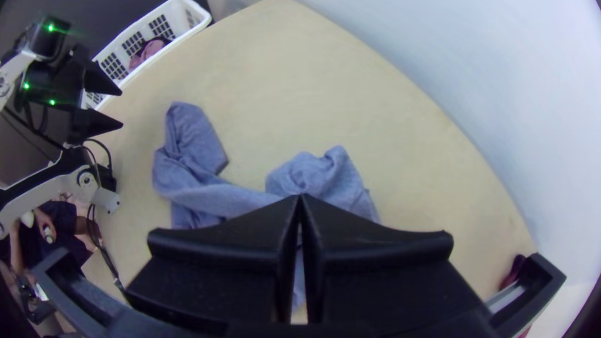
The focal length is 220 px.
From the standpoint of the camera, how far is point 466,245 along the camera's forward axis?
30.3 centimetres

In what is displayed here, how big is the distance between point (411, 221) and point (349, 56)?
0.36 metres

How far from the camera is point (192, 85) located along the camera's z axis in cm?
40.9

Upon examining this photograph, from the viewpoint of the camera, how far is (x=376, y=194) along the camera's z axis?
13.34 inches

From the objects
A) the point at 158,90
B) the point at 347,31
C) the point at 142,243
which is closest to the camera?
the point at 142,243

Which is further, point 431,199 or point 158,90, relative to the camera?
point 158,90

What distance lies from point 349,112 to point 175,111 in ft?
1.09

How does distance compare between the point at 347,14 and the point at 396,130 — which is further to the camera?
the point at 347,14

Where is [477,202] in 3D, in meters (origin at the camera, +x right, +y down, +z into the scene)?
(0.352, 0.080, 0.325)

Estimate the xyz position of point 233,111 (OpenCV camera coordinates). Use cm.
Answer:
(-12.7, -10.7, 38.7)

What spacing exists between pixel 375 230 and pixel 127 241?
461 millimetres

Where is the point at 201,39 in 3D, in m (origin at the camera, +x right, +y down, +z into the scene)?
(-0.264, -0.332, 0.455)

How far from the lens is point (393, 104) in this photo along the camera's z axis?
38.8 cm

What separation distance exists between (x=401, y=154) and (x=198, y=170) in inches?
13.79

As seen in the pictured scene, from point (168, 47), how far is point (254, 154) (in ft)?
1.36

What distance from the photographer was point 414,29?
33.6 centimetres

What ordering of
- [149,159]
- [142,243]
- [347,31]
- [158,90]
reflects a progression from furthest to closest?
[347,31]
[158,90]
[149,159]
[142,243]

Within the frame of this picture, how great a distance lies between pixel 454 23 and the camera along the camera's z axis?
25.3 centimetres

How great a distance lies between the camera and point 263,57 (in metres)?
0.43

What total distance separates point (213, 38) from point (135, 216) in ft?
1.51

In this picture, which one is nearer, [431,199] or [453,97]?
[431,199]

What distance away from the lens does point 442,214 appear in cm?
32.4

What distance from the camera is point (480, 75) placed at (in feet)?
0.93
